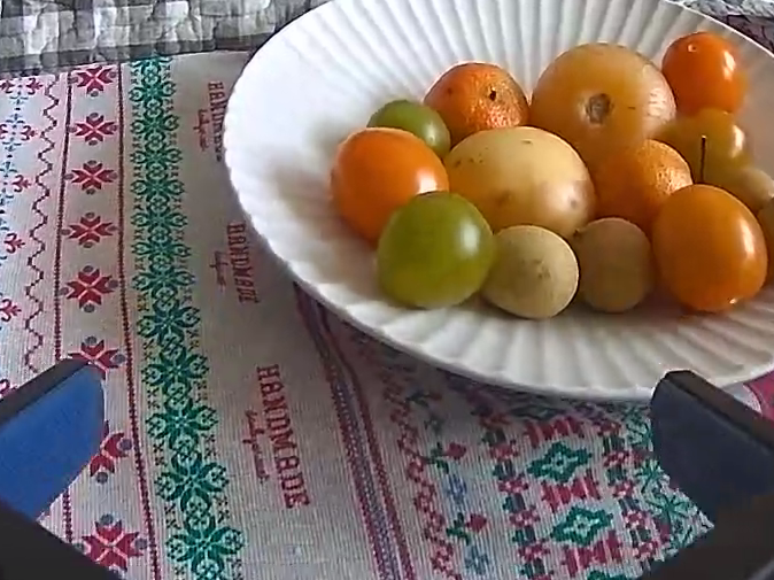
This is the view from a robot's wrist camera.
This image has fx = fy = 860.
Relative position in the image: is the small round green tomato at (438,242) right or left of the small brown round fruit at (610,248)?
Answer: left
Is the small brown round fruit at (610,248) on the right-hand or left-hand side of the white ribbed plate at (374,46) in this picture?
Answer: right
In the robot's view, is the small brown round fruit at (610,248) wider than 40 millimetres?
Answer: no
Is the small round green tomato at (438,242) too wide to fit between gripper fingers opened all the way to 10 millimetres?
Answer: yes
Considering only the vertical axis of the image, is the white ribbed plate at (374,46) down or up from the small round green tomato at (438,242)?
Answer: up
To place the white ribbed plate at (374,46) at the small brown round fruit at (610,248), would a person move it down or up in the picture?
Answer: down
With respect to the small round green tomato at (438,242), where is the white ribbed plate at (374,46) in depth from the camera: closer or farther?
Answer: farther
